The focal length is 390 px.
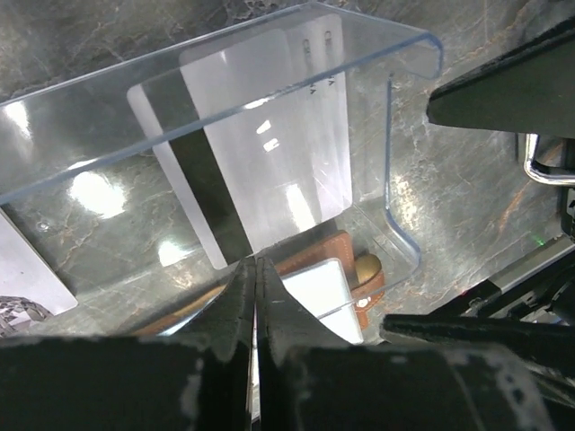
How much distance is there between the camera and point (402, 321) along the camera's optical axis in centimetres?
10.8

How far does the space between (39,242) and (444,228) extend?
0.767 ft

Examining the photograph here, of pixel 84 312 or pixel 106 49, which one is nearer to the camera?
pixel 106 49

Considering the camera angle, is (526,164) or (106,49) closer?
(106,49)

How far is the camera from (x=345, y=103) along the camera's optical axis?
6.57 inches

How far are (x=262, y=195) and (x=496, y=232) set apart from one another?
0.677ft

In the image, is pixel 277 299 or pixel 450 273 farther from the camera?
pixel 450 273

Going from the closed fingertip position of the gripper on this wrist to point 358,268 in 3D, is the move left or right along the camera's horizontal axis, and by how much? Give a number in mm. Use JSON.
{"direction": "right", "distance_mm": 54}

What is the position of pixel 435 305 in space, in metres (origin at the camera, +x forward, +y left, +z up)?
(0.327, -0.121, -0.074)

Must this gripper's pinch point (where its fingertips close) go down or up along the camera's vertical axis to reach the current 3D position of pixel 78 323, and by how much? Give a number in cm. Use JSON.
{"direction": "down", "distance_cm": 3.4}

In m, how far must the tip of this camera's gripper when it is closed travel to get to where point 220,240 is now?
0.043

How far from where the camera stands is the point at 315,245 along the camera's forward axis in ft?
0.691

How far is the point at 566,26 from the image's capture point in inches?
4.74

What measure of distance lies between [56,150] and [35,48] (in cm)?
3.4

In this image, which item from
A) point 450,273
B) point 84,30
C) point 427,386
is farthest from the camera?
point 450,273

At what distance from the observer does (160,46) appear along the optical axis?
12.9cm

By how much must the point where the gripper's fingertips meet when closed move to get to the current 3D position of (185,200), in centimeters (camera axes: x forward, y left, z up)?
(1.7, 3.2, 2.5)

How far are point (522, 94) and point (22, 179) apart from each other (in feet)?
0.572

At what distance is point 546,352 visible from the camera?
0.079 metres

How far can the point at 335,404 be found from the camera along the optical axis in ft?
0.098

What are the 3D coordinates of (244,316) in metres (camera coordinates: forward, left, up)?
(0.087, 0.010, -0.023)

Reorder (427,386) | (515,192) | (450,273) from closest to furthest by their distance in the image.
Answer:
(427,386), (515,192), (450,273)

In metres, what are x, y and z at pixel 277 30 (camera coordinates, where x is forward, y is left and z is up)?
(0.140, 0.004, 0.067)

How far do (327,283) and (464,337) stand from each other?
121 mm

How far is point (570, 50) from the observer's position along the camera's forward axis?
0.116 meters

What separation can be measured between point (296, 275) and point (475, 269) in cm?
18.6

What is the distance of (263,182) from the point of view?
0.172m
